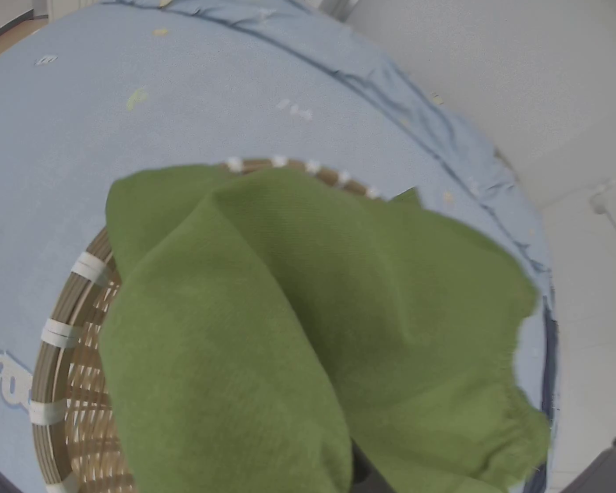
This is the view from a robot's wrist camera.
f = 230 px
[request] In terms of distance to the camera, which is greater: point (295,74) or point (249,149)?
[reply] point (295,74)
[request] the depth at point (217,95) (mm)? Just the number.
[reply] 254
[request] Work out how much farther point (470,151) lies from the camera than point (283,80) does. Use mm. Just the number.
[reply] 177
[request] Let me know the depth of point (298,148). Use mm. Just the number.
[reply] 271
[request] Not the pixel distance, the real one: how far is point (298,148) from point (435,195) (mm)? Just the number.
[reply] 273
[request] I want to know how far point (435,195) is from the camera. Use mm. Just the number.
[reply] 392
[request] Any idea how far point (217,95) is from point (283,80) (mm)? Just the number.
[reply] 132
